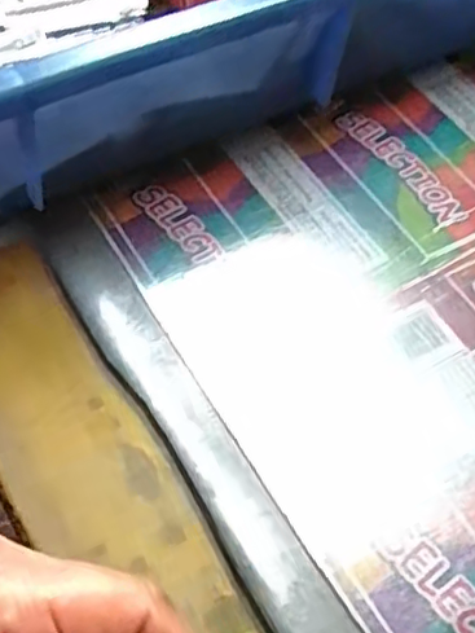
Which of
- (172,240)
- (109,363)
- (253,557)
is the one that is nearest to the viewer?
(253,557)

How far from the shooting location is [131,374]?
274 mm

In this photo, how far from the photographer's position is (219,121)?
342 mm

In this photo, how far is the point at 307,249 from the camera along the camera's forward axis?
0.32 meters

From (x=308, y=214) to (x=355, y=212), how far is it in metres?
0.02

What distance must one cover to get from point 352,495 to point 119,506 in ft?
0.27

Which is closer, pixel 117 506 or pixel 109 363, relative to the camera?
pixel 117 506

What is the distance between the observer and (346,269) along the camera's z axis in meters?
0.32

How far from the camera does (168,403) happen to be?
0.27 metres

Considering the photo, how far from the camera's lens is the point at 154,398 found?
27.1cm

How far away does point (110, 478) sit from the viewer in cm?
25.4

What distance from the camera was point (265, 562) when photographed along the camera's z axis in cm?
24.2

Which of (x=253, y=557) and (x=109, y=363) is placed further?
(x=109, y=363)

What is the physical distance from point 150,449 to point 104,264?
0.278 feet

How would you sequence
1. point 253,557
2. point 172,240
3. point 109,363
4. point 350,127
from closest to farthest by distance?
point 253,557 → point 109,363 → point 172,240 → point 350,127

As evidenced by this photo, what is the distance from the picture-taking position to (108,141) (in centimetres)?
31.2

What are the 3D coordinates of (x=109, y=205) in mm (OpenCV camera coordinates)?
(-58, -49, 323)

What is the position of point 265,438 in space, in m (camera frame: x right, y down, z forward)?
(0.010, 0.045, 0.270)

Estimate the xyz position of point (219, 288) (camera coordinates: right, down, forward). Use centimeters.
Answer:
(-0.8, -1.2, 30.7)

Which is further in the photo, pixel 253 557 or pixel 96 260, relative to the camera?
pixel 96 260

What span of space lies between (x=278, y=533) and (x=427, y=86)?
255mm

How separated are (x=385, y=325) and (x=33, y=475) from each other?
0.15 meters

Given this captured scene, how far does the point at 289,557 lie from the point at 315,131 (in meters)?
0.21
